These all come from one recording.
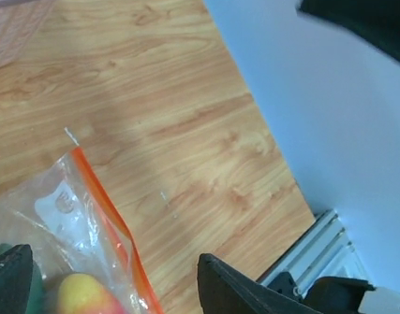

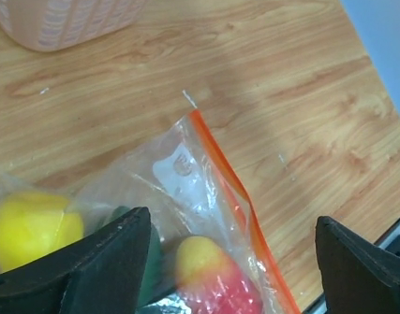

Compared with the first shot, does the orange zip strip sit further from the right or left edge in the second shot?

left

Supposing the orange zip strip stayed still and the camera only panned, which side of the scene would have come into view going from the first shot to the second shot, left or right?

left

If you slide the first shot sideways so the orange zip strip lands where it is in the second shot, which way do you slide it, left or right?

right

